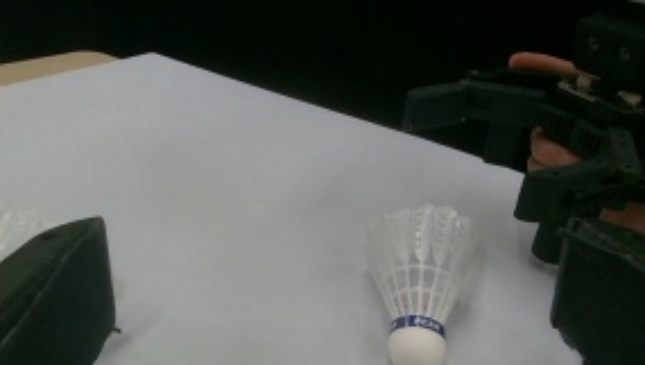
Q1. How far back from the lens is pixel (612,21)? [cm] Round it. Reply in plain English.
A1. Measured from the camera, pixel (612,21) is 27 cm away.

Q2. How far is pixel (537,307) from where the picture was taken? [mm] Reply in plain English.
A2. Pixel (537,307) appears at a camera distance of 304 mm.

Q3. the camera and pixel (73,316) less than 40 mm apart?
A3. No

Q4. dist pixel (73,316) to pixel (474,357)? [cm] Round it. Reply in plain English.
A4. The actual distance between pixel (73,316) and pixel (474,357) is close to 23 cm.

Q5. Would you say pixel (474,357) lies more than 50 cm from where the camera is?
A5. No

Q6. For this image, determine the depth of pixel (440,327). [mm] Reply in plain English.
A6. Along the camera's viewing axis, pixel (440,327) is 227 mm out.

